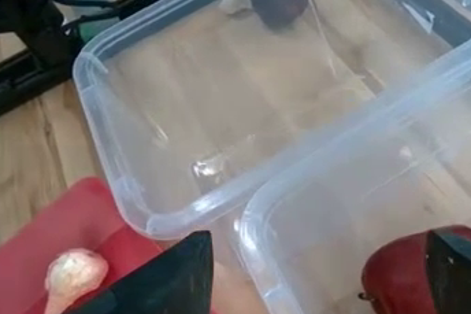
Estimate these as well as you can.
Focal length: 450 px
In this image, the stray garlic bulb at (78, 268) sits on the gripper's left.
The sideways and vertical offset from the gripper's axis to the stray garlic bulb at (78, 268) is 0.18 meters left and 0.14 meters down.
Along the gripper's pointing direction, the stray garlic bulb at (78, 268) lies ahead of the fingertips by 0.21 meters.
